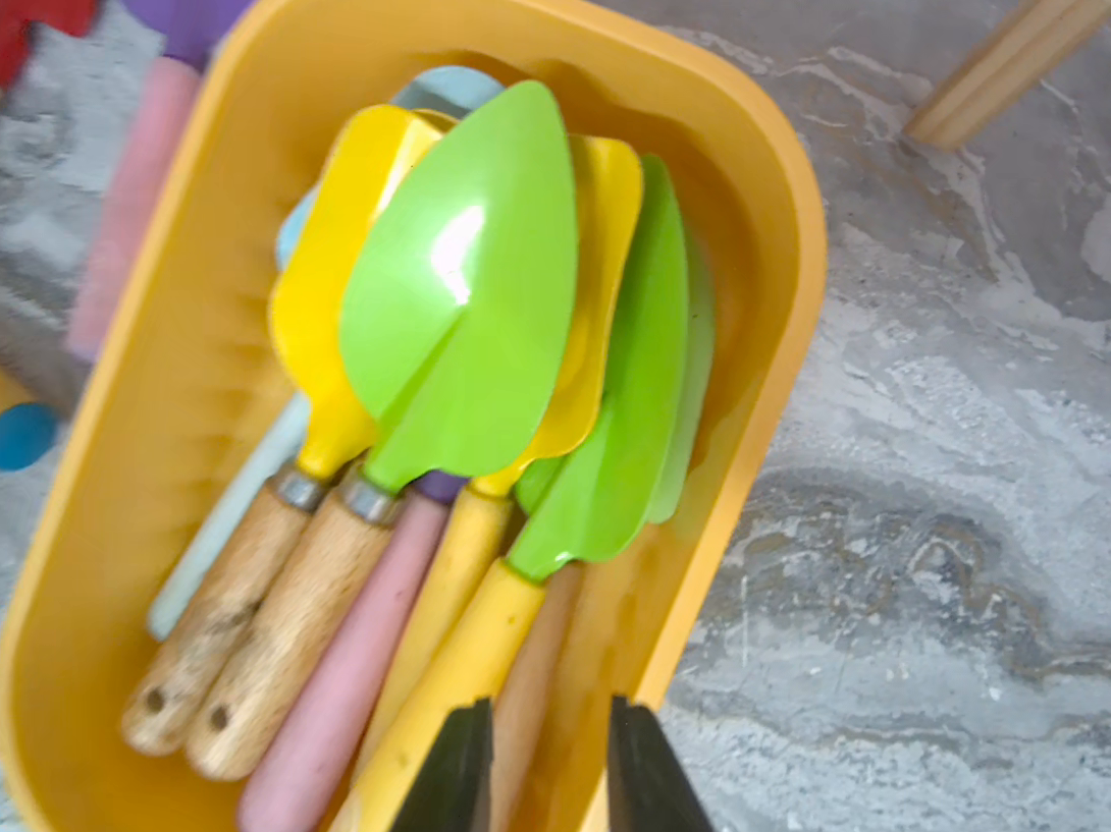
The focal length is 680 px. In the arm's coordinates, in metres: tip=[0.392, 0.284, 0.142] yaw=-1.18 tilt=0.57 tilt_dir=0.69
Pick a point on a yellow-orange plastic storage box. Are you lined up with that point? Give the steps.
Yellow-orange plastic storage box: at (380, 14)
Going straight down, the gripper lands at: (631, 558)
Error right in the image ~ -0.063 m
Error up in the image ~ 0.143 m
Image right, in the arm's axes = (cos(yaw), sin(yaw)) = (cos(-1.18), sin(-1.18)) = (0.381, -0.925)
Image up, in the arm's axes = (-sin(yaw), cos(yaw)) = (0.925, 0.381)
Move = error right * image right + error up * image up = -0.063 * (0.381, -0.925) + 0.143 * (0.925, 0.381) = (0.108, 0.113) m
New position = tip + move = (0.392, 0.284) + (0.108, 0.113) = (0.500, 0.397) m
Distance to move = sqrt(0.108**2 + 0.113**2) = 0.156 m
Lined up (within 0.02 m)? 0.156 >= 0.02, so no
